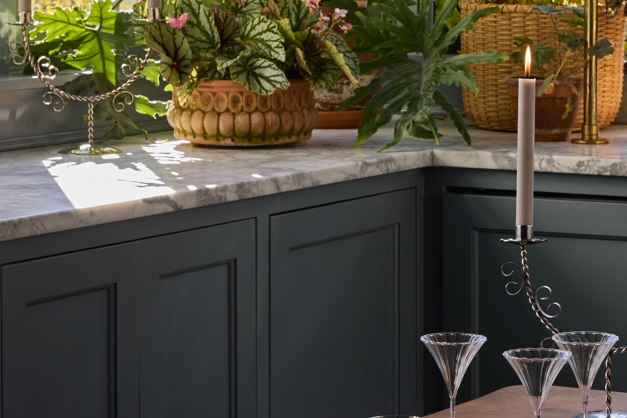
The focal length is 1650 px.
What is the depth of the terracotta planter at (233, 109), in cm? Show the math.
Edge pixels: (167, 113), (318, 111)
Real size ≈ 29.6 cm
Apparent size = √((318 - 167)² + (113 - 111)²) = 151 px
Depth = focal length × real size / apparent size = 1650 × 29.6 / 151 = 323.4 cm
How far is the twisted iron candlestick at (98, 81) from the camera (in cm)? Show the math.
Edge pixels: (39, 11), (100, 152)
Real size ≈ 29.9 cm
Apparent size = √((100 - 39)² + (152 - 11)²) = 154 px
Depth = focal length × real size / apparent size = 1650 × 29.9 / 154 = 320.4 cm
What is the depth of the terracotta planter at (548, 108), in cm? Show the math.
Edge pixels: (508, 92), (581, 92)
Real size ≈ 15.5 cm
Apparent size = 581 - 508 = 73 px
Depth = focal length × real size / apparent size = 1650 × 15.5 / 73 = 350.3 cm
